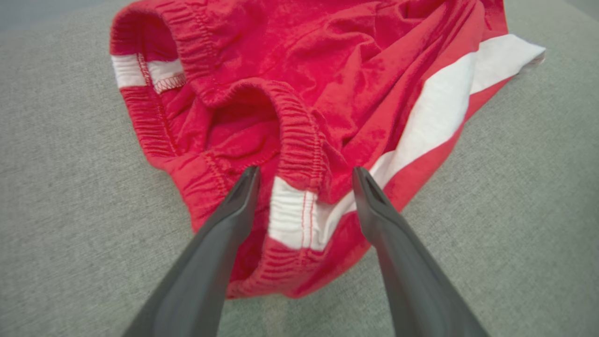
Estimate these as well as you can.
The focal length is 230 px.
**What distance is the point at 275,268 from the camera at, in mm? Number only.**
81

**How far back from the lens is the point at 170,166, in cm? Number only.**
10.5

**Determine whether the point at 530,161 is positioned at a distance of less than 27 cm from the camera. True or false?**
True.

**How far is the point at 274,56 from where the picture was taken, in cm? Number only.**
14.6

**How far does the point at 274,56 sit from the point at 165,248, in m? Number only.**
0.125

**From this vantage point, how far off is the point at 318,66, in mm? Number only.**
147

